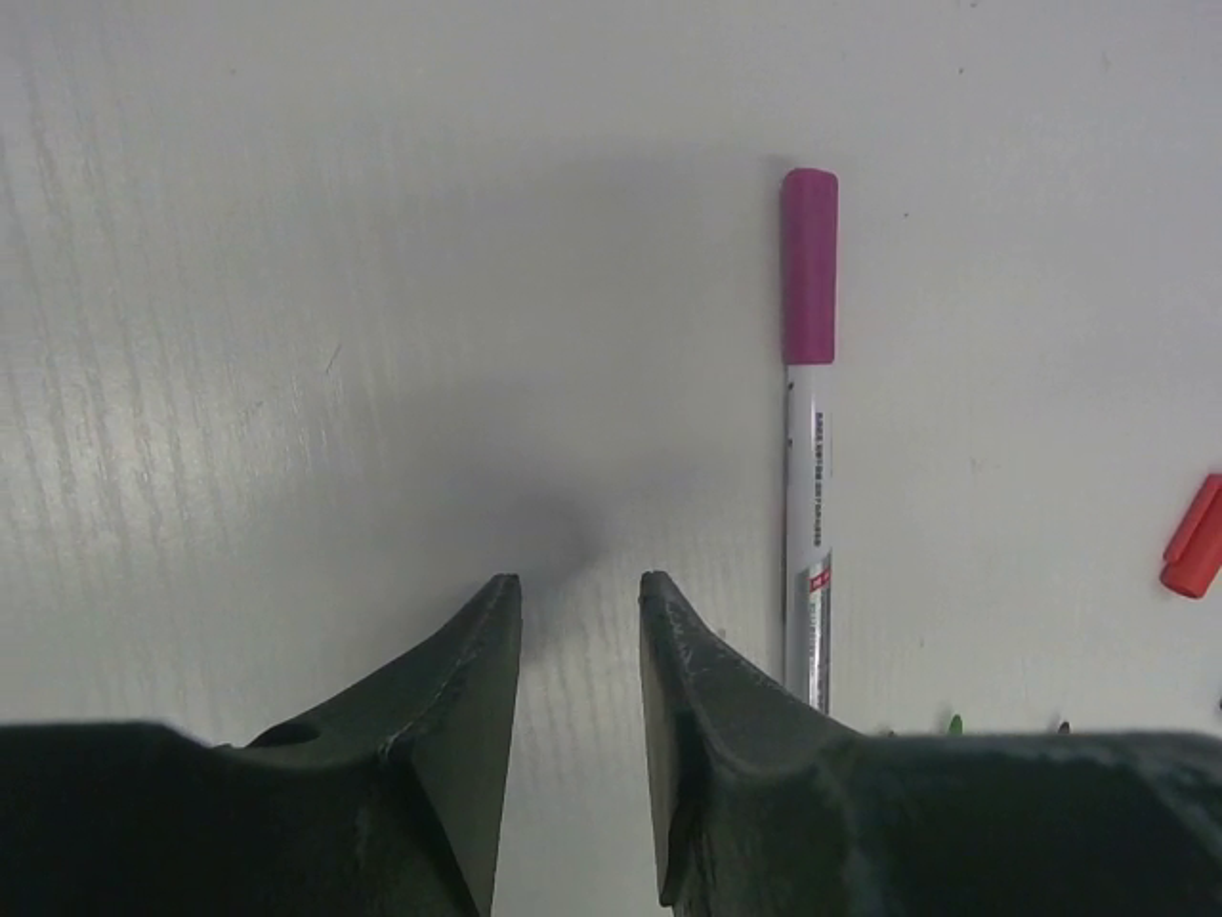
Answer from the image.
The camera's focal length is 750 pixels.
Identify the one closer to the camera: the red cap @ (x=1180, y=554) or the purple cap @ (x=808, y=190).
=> The purple cap
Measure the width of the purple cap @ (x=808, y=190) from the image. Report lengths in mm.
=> 11 mm
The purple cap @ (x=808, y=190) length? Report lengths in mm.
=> 41 mm
